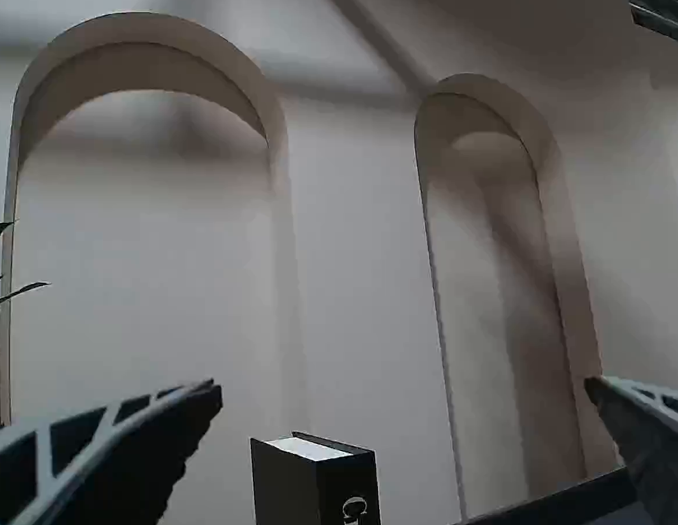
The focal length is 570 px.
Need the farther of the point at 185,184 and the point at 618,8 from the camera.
The point at 618,8.

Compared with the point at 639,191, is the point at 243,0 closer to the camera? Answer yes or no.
Yes.

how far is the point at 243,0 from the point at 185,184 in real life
0.66 m.

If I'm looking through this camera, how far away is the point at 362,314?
1.82 m.

